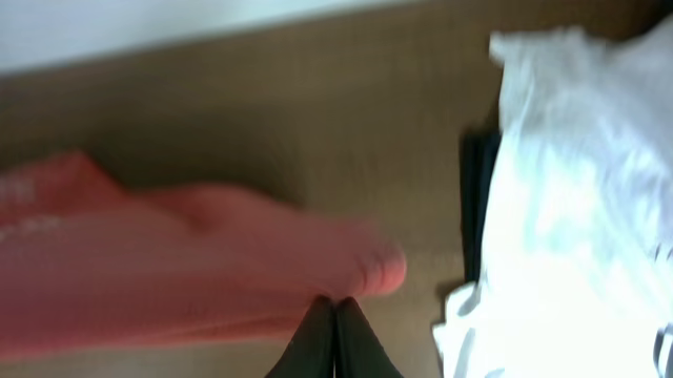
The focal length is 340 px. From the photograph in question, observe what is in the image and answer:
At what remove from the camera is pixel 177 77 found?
585mm

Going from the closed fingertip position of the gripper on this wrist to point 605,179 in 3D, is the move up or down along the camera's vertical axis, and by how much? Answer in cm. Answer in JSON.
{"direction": "up", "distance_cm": 4.6}

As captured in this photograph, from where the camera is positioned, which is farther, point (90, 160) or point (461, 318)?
point (90, 160)

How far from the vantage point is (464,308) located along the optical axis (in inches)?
16.15

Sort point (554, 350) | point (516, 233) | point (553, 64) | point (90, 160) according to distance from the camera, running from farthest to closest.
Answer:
point (90, 160)
point (553, 64)
point (516, 233)
point (554, 350)

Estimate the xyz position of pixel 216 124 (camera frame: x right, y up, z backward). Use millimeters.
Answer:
(-189, 103, -550)

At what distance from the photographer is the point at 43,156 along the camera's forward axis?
578 millimetres

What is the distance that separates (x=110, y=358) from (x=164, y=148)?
0.314 meters

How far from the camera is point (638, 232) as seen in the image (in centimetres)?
39.2

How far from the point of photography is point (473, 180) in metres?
0.459

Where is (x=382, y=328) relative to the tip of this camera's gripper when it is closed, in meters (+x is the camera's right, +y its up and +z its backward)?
(0.062, -0.144, -0.340)

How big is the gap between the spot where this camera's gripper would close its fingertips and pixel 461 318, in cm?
36.4

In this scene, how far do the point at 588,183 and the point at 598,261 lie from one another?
0.094 metres

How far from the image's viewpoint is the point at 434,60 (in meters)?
0.527

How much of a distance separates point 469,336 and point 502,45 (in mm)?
418

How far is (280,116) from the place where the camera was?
0.538 meters

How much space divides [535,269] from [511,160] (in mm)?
139

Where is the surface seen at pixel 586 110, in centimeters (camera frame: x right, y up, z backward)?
(32.6, 10.0, -43.6)

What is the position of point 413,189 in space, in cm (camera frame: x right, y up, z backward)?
(11.2, -0.2, -47.7)

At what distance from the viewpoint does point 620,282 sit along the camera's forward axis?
1.254 ft

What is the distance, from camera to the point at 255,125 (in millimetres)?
540

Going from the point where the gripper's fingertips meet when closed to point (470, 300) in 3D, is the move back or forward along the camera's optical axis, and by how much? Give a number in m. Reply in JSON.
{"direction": "forward", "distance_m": 0.318}

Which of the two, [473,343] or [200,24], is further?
[200,24]

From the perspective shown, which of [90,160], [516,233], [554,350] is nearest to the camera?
[554,350]

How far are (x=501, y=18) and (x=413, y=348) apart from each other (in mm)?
506

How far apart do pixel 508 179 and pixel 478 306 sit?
165 mm

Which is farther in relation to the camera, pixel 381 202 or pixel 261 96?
pixel 261 96
